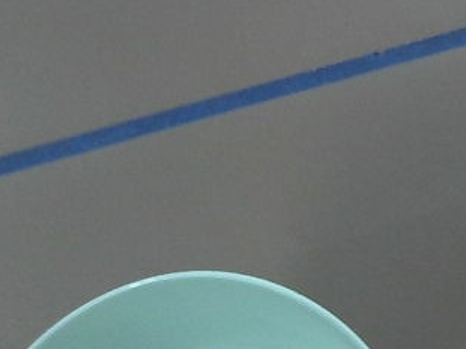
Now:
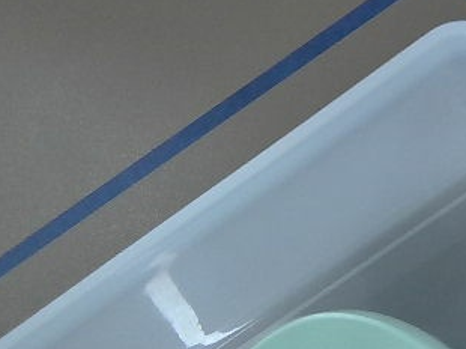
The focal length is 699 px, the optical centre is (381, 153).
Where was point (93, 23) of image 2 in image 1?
out of view
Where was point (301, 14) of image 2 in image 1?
out of view
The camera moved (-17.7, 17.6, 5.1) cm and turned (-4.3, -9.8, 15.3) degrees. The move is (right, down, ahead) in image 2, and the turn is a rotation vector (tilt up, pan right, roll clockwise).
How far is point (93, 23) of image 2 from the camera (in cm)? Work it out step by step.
Same point in image 1: out of view, so can't triangulate
Depth: about 37.3 cm
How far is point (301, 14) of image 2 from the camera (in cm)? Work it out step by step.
Same point in image 1: out of view, so can't triangulate
Depth: about 33.5 cm
